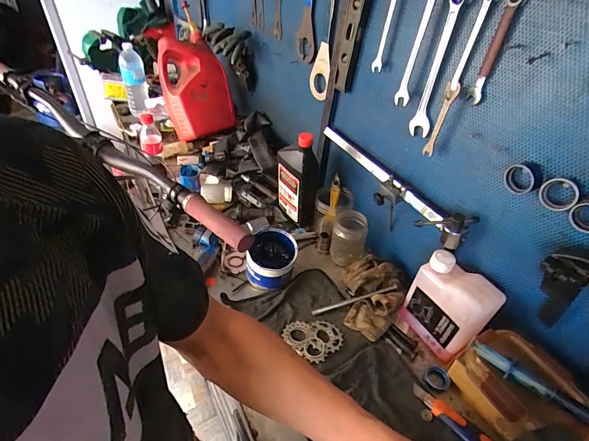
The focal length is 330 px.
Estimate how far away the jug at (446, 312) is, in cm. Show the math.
Endpoints: (482, 276), (424, 343)
Actual size ≈ 15.7 cm
Size in the image = √((482 - 424)² + (343 - 276)²) = 89 px
Depth = focal length · actual size / size in the image = 330 · 15.7 / 89 = 58.2 cm
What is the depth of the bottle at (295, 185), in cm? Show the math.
Endpoints: (303, 132), (302, 227)
Actual size ≈ 22.7 cm
Size in the image = √((303 - 302)² + (227 - 132)²) = 95 px
Depth = focal length · actual size / size in the image = 330 · 22.7 / 95 = 78.9 cm
